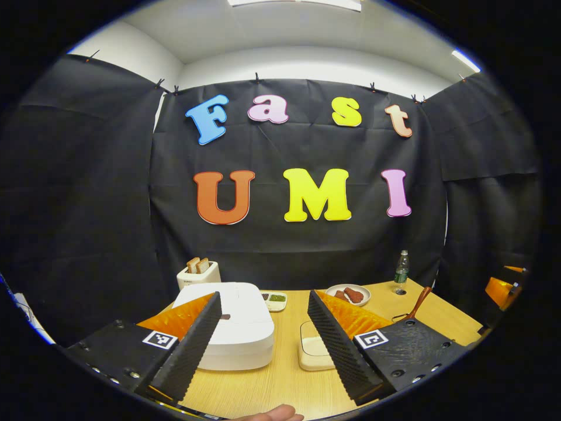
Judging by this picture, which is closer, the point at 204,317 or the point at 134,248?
the point at 204,317

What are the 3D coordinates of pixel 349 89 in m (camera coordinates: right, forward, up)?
(0.435, 0.854, 0.838)

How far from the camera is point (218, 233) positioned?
0.864 metres

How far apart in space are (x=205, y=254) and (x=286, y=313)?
512 millimetres

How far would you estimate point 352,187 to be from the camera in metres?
0.871

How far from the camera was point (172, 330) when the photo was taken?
0.232ft

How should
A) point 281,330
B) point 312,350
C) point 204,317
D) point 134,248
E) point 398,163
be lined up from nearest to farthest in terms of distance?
point 204,317
point 312,350
point 281,330
point 134,248
point 398,163

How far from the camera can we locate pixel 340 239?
867mm

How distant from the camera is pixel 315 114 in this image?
881 mm

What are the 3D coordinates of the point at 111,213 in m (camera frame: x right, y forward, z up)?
(-0.761, 0.581, -0.011)

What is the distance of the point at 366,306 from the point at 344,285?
0.190 meters

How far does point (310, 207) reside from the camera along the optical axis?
0.889 meters

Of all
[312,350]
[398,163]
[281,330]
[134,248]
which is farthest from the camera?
[398,163]

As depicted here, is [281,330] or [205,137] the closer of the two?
[281,330]

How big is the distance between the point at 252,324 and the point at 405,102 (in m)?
1.460

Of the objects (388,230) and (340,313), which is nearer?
(340,313)

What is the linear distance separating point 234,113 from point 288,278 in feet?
3.395

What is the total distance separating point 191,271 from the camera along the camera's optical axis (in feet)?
2.012

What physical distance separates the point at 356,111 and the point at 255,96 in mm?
586

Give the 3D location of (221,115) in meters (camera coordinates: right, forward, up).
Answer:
(-0.321, 0.872, 0.601)

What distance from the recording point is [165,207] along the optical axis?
839 mm

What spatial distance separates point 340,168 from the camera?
34.69 inches

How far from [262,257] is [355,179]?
633mm
